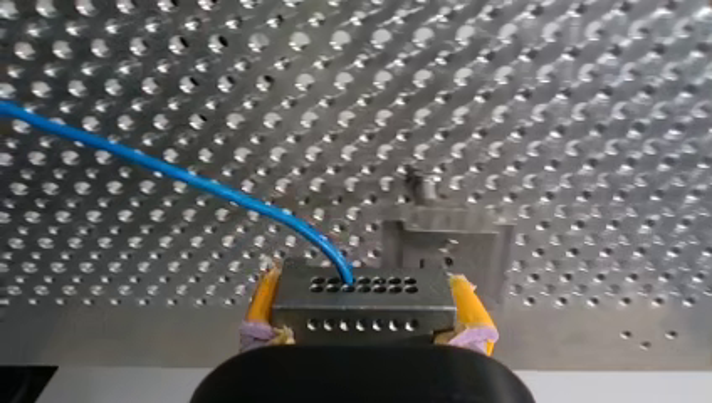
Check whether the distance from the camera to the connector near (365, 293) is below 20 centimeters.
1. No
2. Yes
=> 2
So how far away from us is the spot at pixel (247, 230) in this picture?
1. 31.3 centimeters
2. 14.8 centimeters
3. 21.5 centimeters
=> 1
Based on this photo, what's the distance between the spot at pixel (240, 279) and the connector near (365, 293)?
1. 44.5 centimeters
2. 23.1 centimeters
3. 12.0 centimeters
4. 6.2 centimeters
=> 2
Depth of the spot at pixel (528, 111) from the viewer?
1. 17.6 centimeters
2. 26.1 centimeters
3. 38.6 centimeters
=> 2
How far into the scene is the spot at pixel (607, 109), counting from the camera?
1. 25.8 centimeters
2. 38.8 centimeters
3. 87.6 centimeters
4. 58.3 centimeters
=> 1
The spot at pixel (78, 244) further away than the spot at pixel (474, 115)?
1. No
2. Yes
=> 2
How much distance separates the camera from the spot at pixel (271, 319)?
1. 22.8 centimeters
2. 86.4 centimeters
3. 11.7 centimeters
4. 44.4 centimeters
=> 3
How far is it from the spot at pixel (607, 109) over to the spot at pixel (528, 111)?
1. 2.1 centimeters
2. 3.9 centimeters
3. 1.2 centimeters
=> 2
